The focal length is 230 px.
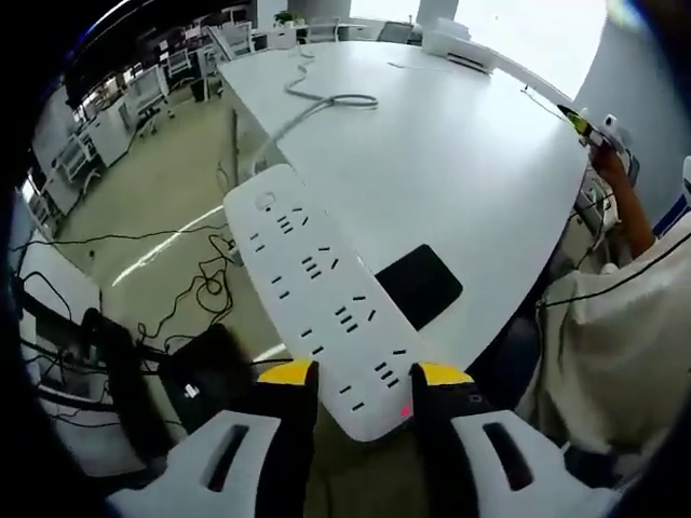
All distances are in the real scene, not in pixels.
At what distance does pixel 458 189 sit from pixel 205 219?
128.0 cm

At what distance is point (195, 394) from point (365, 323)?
36.77 inches

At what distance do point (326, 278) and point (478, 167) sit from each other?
240mm

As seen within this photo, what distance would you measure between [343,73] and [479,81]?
1.983 feet

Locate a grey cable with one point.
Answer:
(324, 100)

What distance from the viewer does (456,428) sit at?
0.166 feet

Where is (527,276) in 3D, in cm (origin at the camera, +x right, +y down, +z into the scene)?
(16.2, 1.7, 17.7)

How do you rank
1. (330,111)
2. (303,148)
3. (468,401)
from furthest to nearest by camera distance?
(330,111) → (303,148) → (468,401)

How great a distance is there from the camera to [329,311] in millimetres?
137

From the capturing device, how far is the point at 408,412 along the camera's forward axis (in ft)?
0.36

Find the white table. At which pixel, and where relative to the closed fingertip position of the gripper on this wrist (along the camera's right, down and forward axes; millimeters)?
[454,161], offset (118, -171, 121)

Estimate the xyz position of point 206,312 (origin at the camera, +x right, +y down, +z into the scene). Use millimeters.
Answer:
(-684, 237, 823)

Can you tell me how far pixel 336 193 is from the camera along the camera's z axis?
0.20 m

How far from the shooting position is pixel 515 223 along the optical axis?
0.21 metres

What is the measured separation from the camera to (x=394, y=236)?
0.597 feet

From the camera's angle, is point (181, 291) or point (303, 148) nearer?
point (303, 148)

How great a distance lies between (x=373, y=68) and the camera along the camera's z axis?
44.1cm

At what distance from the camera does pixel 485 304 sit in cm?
16.1

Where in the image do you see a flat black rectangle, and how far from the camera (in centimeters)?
(419, 285), 16.4 centimeters

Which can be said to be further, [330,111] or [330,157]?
[330,111]

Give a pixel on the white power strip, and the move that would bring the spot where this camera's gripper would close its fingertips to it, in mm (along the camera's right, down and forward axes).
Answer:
(319, 292), offset (-24, -29, 17)
